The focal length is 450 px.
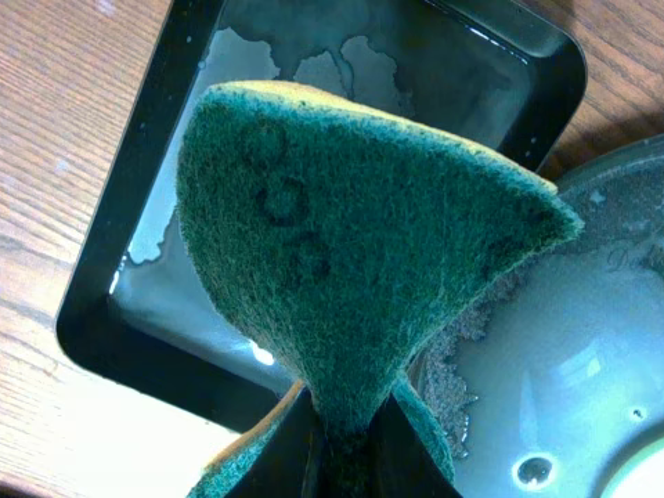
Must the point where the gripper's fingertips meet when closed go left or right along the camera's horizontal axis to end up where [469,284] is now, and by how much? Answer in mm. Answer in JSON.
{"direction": "right", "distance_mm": 21}

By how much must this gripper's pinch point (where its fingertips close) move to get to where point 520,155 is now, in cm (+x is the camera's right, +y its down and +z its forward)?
(9.8, -8.4, 14.0)

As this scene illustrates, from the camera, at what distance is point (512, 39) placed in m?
0.230

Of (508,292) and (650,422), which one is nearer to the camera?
(508,292)

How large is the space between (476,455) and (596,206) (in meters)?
0.189

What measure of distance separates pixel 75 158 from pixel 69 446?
20.5 cm

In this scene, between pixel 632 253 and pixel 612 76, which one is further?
pixel 632 253

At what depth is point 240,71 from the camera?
0.799 feet

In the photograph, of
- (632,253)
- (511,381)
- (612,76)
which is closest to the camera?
(612,76)

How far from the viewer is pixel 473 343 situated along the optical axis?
0.942 ft

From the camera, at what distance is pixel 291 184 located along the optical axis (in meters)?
0.067

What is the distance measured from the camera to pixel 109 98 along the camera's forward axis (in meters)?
0.250

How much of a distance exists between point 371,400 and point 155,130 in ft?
0.680

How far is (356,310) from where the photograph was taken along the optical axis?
2.81 inches

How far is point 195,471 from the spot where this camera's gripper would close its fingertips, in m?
0.282

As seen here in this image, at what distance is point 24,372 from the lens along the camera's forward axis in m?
0.303

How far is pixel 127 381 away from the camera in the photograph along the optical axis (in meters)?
0.257

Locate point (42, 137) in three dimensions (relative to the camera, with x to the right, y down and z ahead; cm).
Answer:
(-16.4, -6.3, 25.7)

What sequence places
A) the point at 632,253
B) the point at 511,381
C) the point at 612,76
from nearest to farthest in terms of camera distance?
the point at 612,76 → the point at 632,253 → the point at 511,381

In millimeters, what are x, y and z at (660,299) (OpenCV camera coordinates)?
(209, 32, 277)

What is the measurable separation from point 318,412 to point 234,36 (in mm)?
219

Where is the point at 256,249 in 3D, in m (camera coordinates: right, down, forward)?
(-0.012, 0.000, 0.073)

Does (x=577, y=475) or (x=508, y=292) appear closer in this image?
(x=508, y=292)

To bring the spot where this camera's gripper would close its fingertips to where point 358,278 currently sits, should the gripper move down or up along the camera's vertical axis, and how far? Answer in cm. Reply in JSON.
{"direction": "up", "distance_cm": 2.9}

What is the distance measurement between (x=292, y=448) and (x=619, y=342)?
295 millimetres

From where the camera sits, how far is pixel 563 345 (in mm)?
287

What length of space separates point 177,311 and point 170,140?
0.349ft
